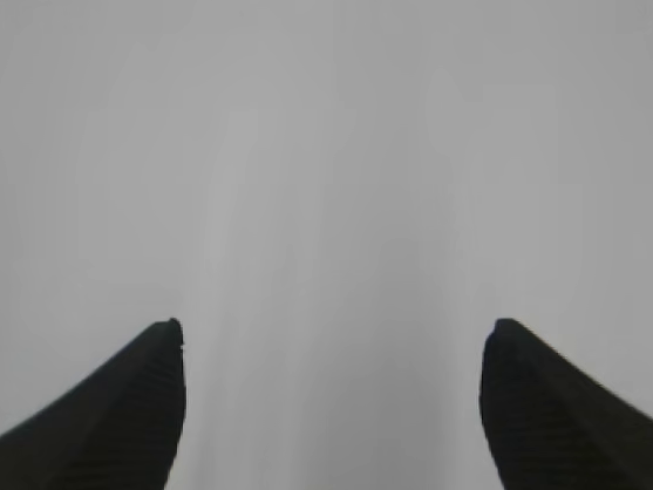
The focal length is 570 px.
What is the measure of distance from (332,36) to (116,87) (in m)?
0.151

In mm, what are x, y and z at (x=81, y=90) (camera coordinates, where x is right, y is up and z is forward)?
(-162, 102, 381)

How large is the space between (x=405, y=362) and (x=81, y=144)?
0.789 feet

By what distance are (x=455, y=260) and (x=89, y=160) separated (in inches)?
9.19

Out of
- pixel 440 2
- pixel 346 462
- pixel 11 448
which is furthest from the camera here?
pixel 440 2

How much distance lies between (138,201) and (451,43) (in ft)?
0.775

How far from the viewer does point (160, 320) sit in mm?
325

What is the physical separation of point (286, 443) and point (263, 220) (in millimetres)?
126

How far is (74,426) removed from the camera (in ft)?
0.264

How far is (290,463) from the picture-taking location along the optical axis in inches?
11.77

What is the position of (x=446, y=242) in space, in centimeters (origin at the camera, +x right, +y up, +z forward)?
(7.1, 0.2, 34.1)

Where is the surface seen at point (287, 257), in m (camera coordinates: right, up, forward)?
(-0.023, -0.007, 0.338)

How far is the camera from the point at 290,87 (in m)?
0.383

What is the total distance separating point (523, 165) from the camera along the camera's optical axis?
1.181 ft

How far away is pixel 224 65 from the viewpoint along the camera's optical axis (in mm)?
391

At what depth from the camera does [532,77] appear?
1.264 ft

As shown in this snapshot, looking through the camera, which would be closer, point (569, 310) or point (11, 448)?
point (11, 448)

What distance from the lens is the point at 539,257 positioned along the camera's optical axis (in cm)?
33.8

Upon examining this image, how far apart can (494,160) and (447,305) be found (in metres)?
0.102

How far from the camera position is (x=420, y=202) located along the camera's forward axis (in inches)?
13.82

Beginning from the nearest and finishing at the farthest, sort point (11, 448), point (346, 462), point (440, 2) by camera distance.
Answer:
point (11, 448) < point (346, 462) < point (440, 2)

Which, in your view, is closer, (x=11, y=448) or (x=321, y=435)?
(x=11, y=448)
